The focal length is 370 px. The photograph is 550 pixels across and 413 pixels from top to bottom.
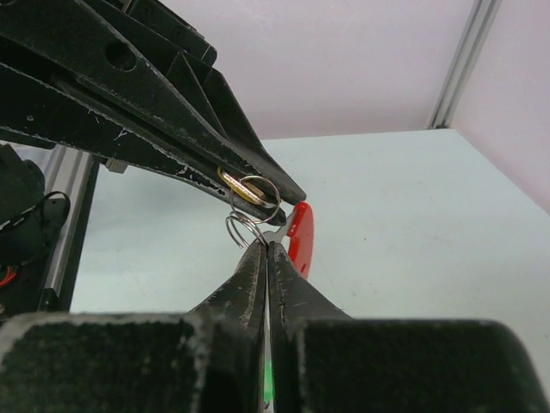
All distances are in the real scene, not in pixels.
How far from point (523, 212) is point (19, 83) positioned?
2.224ft

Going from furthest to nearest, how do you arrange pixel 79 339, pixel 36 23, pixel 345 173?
1. pixel 345 173
2. pixel 36 23
3. pixel 79 339

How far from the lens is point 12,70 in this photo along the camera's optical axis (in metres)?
0.105

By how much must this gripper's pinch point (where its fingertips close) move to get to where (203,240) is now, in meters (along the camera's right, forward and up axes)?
(-0.095, 0.353, -0.029)

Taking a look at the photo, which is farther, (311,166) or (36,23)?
(311,166)

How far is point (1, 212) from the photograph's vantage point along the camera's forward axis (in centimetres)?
36.7

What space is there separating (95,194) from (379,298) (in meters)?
0.434

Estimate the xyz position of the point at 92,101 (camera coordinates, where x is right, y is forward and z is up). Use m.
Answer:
(-0.058, 0.116, 0.033)

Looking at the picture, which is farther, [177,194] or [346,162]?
[346,162]

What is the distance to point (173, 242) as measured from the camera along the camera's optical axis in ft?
1.631

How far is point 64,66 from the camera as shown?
0.108m

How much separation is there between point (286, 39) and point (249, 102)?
13.6 cm

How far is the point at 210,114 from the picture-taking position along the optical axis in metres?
0.145

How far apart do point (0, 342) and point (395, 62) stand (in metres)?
0.802

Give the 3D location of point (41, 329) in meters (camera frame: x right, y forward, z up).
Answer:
(-0.022, 0.034, -0.012)

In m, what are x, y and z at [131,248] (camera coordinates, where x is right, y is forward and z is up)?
(-0.189, 0.484, -0.055)

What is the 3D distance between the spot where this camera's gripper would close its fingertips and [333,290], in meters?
0.326

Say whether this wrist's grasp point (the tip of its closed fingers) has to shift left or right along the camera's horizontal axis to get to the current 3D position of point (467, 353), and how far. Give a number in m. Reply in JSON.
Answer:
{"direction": "right", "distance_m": 0.020}

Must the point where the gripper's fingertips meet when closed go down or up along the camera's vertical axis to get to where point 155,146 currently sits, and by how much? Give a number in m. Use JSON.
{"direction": "up", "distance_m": 0.038}

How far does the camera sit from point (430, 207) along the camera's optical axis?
1.925 feet

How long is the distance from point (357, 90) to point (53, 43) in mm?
718

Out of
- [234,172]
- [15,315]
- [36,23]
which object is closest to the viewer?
[36,23]

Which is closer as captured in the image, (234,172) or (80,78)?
(80,78)

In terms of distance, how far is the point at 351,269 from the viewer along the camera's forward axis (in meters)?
0.481

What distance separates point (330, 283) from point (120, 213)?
312 millimetres

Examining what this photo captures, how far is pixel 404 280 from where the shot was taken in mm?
473

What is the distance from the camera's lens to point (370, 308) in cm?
44.0
